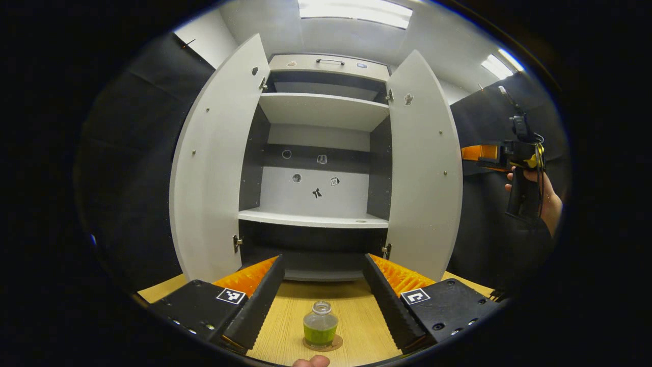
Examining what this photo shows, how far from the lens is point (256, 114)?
1.557ft

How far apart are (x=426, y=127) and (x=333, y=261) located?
22.06 inches

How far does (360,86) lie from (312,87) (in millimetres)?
201

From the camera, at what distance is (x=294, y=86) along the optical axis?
57.2cm

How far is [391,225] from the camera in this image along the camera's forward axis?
0.436 meters

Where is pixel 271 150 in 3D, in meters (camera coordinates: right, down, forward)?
(-0.249, -0.177, 0.661)

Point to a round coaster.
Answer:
[334, 345]

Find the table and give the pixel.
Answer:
(356, 311)

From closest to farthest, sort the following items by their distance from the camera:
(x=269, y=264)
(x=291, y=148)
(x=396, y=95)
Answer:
(x=269, y=264) < (x=396, y=95) < (x=291, y=148)

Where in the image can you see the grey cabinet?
(315,218)

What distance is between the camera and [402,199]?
398mm

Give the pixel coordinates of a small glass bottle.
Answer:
[320,329]

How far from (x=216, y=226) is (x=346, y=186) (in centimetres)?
53.7

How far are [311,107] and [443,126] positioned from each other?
17.50 inches

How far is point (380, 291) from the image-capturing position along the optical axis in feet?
0.297

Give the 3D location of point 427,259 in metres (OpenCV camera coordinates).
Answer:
(0.202, 0.170, 0.265)

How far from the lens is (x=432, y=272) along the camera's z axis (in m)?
0.236

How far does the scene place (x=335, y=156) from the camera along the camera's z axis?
695 mm

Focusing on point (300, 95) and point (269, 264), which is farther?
point (300, 95)

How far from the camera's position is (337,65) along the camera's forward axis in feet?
1.542

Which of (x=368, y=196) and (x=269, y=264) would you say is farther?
(x=368, y=196)
